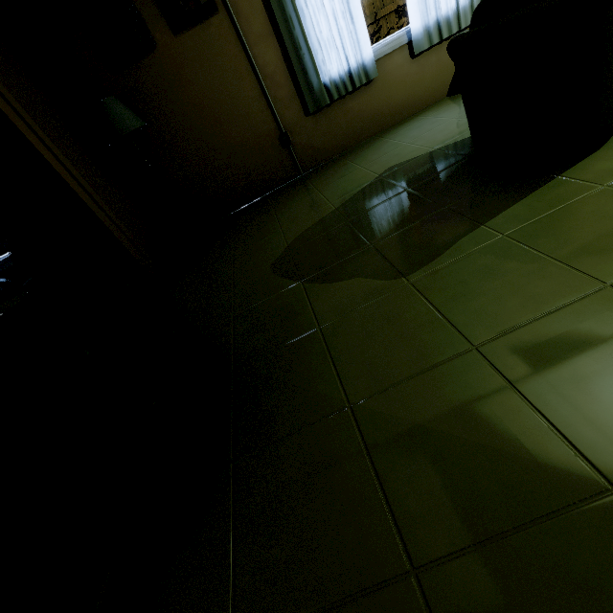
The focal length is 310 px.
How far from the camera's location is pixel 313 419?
1.18 meters

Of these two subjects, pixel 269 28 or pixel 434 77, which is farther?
pixel 434 77

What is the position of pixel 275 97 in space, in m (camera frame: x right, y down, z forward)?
(-0.35, -2.33, 3.41)

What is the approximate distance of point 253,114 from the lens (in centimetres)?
346

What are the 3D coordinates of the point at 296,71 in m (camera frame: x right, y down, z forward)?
(-0.11, -2.52, 3.28)

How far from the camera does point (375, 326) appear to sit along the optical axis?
140 centimetres

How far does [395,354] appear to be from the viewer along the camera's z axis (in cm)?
124

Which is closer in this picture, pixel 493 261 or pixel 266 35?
pixel 493 261

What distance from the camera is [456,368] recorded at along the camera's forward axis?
108 centimetres

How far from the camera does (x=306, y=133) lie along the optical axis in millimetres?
3662

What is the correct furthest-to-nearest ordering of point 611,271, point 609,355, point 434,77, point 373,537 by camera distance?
point 434,77 → point 611,271 → point 609,355 → point 373,537

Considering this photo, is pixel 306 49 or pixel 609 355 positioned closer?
pixel 609 355

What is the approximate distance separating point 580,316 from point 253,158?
358 cm

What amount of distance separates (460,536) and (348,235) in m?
1.77

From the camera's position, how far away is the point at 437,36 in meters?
3.37

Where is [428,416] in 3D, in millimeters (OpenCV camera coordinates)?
(399, 358, 1001)

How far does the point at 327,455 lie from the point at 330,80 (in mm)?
3810

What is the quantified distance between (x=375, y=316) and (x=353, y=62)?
10.8ft

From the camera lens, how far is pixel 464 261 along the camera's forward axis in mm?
1471

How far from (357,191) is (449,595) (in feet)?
8.58

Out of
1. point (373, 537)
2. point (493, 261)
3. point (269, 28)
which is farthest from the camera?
point (269, 28)

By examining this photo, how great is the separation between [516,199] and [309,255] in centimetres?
125

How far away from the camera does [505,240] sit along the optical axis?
1.45 metres
